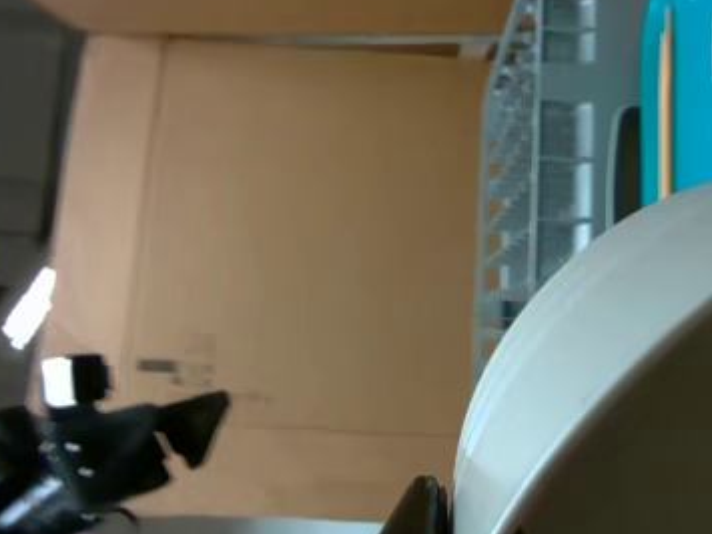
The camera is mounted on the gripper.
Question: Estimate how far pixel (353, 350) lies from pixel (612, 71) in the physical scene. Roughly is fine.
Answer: 687 millimetres

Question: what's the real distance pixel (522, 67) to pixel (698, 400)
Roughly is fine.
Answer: 822 millimetres

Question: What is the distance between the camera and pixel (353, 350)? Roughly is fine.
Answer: 1108 millimetres

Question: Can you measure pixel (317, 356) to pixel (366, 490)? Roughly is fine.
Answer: 237 millimetres

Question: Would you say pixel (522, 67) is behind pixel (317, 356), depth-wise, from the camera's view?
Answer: no

